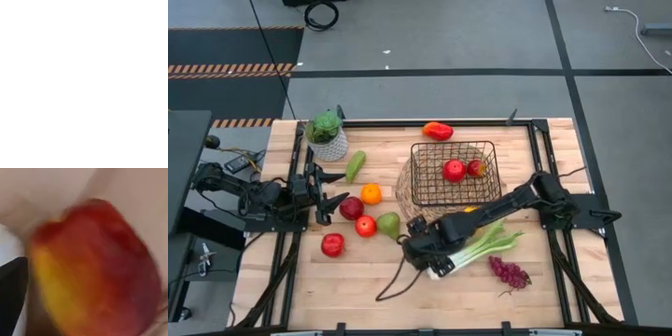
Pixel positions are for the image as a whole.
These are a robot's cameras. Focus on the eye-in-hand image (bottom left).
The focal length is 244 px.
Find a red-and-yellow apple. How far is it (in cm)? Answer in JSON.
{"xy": [96, 276], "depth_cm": 11.7}
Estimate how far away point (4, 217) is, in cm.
16.8
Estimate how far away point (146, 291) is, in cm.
12.3
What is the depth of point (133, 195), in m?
0.18
